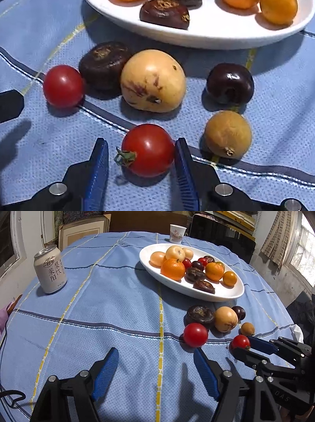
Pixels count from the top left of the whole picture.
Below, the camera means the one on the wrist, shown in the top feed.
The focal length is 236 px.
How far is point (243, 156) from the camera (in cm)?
13.4
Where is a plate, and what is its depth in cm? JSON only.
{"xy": [286, 33], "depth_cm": 14.8}
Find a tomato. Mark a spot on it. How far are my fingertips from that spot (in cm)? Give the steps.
Where the fingertips would meet: at (143, 150), depth ≈ 12.9 cm
Tomato: at (148, 150), depth ≈ 11.4 cm
Forward = object depth - fingertip depth = 11.4 - 12.9 = -1.5 cm
Right of the fingertips ≈ 0.2 cm
Down from the fingertips ≈ -0.4 cm
Straight-line distance = √(forward² + right² + down²) = √((-1.5)² + 0.2² + (-0.4)²) = 1.6 cm
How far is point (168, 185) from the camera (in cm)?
12.7
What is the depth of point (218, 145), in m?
0.123
